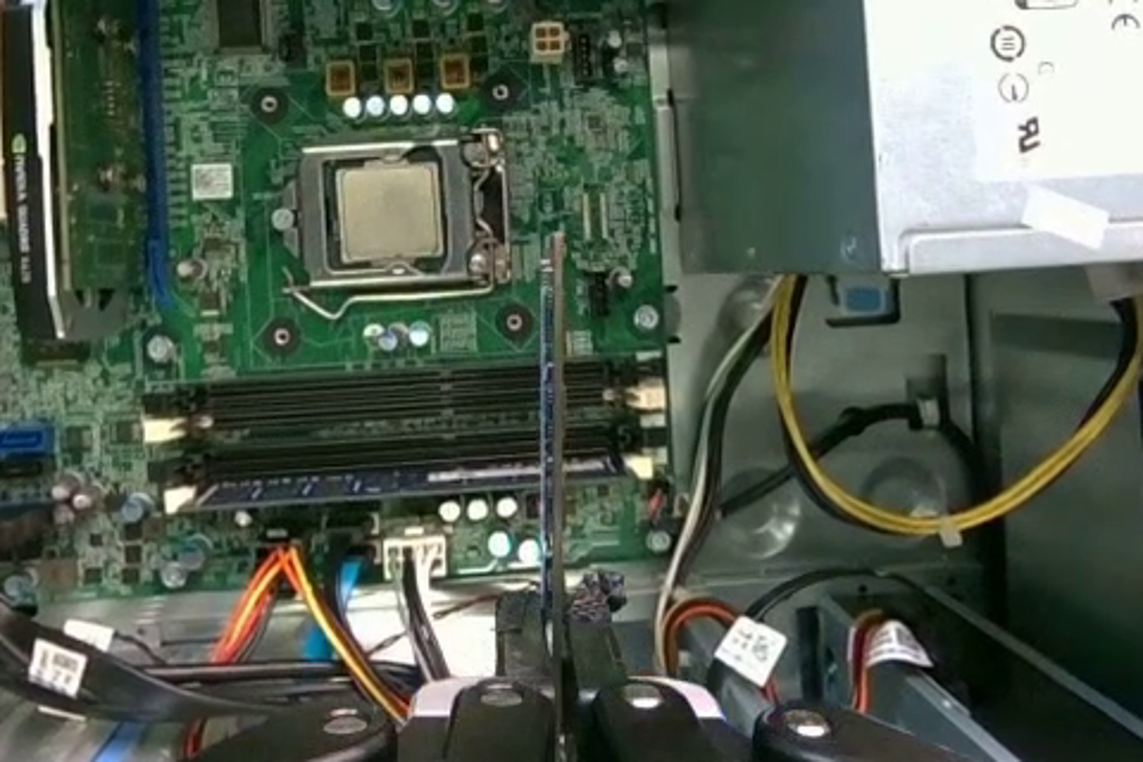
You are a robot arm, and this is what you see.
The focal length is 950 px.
<question>Should the operator aim the camera further right or left to push the CPU socket out of the frame sooner?</question>
<answer>right</answer>
<question>In standard image coordinates, is the x value of the CPU socket greater than half the image width?</question>
<answer>no</answer>
<question>Moving sideways at a steady speed, the motherboard at [251, 134] would exit the picture quickest by heading which way, left or right?</question>
<answer>left</answer>
